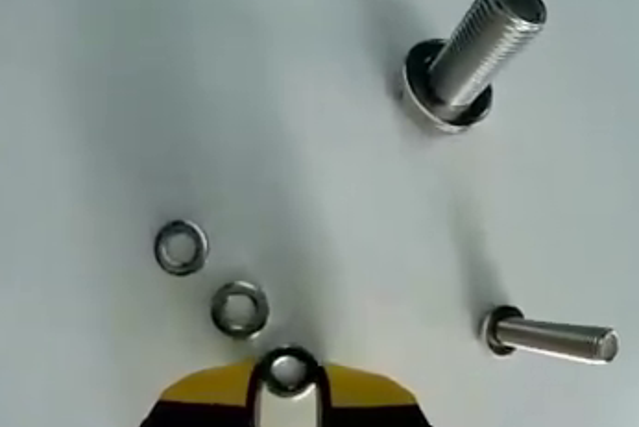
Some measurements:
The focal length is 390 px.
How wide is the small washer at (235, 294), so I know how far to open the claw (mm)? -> To fit around the small washer at (235, 294), the fingers should spread 20 mm.
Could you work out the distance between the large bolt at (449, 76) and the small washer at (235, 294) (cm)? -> Measured point to point, the large bolt at (449, 76) and the small washer at (235, 294) are 10.3 cm apart.
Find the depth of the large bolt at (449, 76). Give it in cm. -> Along the camera's viewing axis, the large bolt at (449, 76) is 11.4 cm out.
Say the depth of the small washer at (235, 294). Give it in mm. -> Along the camera's viewing axis, the small washer at (235, 294) is 132 mm out.
